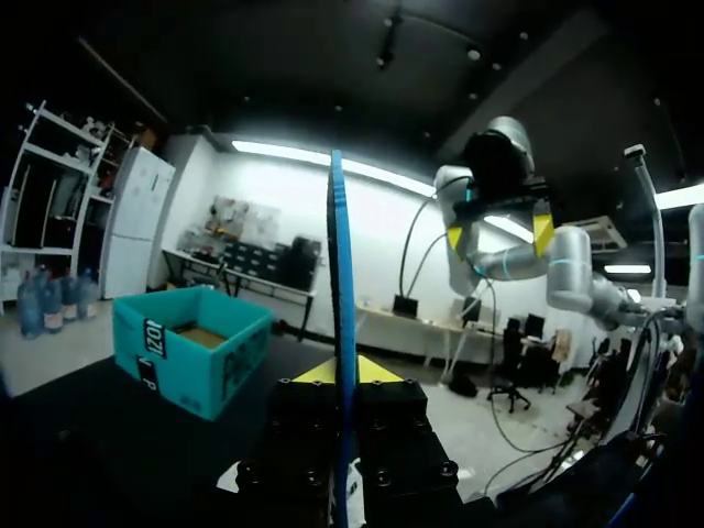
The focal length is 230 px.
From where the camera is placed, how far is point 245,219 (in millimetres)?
3068

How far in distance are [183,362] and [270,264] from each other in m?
2.618

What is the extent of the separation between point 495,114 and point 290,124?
2705 millimetres

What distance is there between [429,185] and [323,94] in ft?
6.117

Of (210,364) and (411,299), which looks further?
(411,299)

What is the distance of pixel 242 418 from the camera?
353 millimetres

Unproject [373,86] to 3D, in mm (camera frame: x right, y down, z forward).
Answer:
(242, -2135, 2077)

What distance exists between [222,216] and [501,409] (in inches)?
181.34

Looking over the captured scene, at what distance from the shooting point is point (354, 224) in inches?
127.26

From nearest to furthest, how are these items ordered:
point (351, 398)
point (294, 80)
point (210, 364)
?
1. point (351, 398)
2. point (210, 364)
3. point (294, 80)

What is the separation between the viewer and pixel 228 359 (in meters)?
0.370

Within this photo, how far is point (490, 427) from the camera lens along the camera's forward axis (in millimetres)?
1560

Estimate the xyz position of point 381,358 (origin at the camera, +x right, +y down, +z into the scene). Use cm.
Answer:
(40.8, 126.1, 314.9)

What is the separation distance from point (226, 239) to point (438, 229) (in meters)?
3.133

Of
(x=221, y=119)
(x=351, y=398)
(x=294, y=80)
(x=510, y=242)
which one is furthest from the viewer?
(x=510, y=242)

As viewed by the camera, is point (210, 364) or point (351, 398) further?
point (210, 364)

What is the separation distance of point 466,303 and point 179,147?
16.058ft

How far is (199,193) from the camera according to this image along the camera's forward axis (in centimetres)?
306.9

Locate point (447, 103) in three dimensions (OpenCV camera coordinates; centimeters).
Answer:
(108.8, -191.2, 201.2)

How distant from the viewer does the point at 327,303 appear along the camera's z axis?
316.5cm

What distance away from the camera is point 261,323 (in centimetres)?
56.6

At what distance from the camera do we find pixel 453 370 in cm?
311.2

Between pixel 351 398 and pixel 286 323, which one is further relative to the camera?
pixel 286 323
